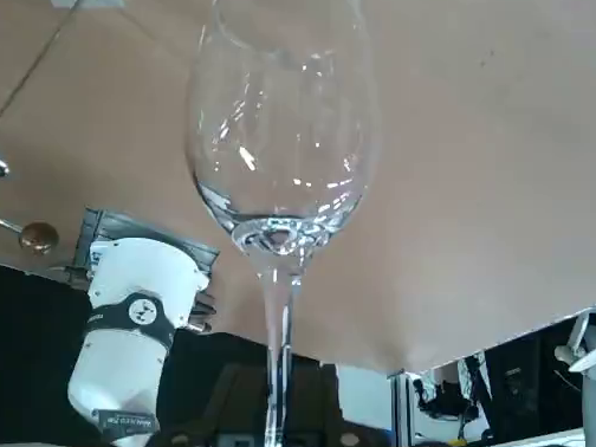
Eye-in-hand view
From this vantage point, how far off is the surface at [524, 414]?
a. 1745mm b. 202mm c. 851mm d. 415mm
a
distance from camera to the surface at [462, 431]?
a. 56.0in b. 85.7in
b
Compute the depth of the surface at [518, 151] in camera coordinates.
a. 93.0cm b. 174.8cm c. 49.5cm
c
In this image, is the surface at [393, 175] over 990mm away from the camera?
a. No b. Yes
a
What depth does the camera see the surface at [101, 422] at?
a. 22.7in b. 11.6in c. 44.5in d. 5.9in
a
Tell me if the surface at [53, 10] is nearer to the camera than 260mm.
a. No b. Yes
a
